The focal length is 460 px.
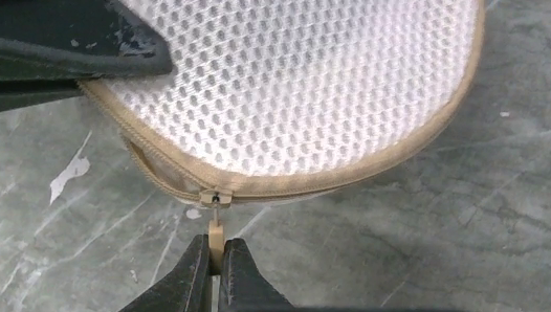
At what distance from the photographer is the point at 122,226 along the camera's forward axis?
9.81 inches

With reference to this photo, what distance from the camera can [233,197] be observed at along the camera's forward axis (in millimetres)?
133

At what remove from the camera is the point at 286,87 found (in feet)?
0.471

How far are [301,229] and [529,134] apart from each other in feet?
0.410

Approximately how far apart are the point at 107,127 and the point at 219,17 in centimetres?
15.4

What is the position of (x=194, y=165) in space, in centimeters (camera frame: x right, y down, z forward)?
(-2.4, 0.3, 12.9)

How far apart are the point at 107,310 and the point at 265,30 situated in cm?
17.5

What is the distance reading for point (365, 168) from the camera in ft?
0.471

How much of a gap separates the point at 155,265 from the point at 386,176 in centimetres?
13.2

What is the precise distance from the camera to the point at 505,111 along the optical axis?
0.807 feet

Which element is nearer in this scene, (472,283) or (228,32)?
(228,32)

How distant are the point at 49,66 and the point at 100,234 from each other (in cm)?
15.5

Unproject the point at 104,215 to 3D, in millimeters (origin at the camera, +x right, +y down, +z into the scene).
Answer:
(-99, 34, 253)

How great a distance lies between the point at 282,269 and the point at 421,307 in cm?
6.9

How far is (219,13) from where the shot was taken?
145 mm

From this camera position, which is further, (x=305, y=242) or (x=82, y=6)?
(x=305, y=242)

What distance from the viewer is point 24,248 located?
25.2cm

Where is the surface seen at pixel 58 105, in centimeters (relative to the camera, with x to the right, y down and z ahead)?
(-13.8, -3.2, 28.1)

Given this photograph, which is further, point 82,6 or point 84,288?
point 84,288

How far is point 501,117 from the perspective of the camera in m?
0.245

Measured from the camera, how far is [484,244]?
0.739 feet
